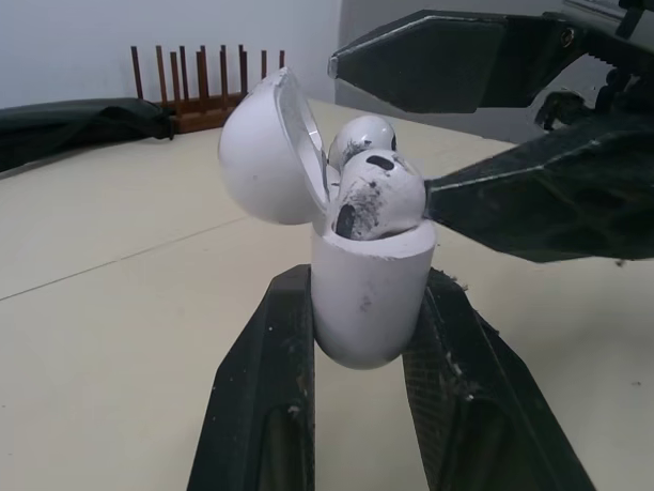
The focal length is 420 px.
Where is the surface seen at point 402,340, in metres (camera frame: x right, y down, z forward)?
(0.013, 0.017, 0.073)

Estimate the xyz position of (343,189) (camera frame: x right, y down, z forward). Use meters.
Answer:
(0.003, -0.009, 0.067)

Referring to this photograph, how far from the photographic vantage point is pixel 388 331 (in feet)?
0.230

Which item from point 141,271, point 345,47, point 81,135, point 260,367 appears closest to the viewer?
point 260,367

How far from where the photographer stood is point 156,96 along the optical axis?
2.054 ft

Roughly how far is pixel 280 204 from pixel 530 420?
1.93 inches

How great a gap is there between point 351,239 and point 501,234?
0.034 m

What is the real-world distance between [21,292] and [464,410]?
9.54 inches

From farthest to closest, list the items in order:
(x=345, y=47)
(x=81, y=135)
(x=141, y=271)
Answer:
(x=81, y=135) → (x=141, y=271) → (x=345, y=47)

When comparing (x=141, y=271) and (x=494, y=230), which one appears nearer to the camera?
(x=494, y=230)

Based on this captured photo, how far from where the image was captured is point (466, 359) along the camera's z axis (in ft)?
0.206

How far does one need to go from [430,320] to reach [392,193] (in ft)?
0.071

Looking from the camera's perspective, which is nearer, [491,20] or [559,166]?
[559,166]

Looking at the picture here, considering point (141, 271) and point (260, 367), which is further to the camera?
point (141, 271)

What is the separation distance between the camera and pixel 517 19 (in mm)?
109

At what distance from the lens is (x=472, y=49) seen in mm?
110

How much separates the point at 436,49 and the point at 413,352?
0.251 feet

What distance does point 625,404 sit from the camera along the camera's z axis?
0.169 meters

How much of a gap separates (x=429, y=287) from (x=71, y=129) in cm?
47.5

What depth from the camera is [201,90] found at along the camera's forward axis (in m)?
0.557

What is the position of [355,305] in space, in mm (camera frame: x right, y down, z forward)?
(5, 10, 68)

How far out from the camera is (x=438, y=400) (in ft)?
0.212

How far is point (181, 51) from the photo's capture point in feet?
1.957
